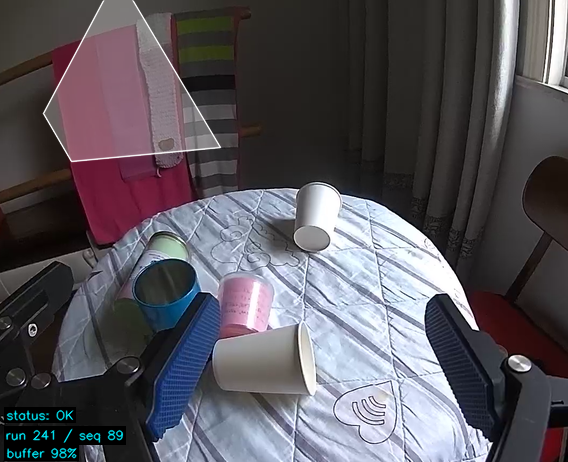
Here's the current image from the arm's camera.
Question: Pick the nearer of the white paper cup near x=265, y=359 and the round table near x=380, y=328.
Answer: the white paper cup

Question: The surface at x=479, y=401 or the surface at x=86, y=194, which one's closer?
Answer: the surface at x=479, y=401

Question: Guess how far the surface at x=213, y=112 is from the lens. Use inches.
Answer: ~46.1in

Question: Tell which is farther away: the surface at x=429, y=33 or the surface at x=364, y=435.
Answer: the surface at x=429, y=33

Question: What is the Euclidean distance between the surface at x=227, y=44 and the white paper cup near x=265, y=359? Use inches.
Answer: ~44.8in

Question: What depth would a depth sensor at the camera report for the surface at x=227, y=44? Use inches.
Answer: ~42.3in

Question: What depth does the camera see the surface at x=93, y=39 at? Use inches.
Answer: ~36.1in

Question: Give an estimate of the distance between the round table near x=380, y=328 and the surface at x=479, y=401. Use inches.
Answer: ~12.4in

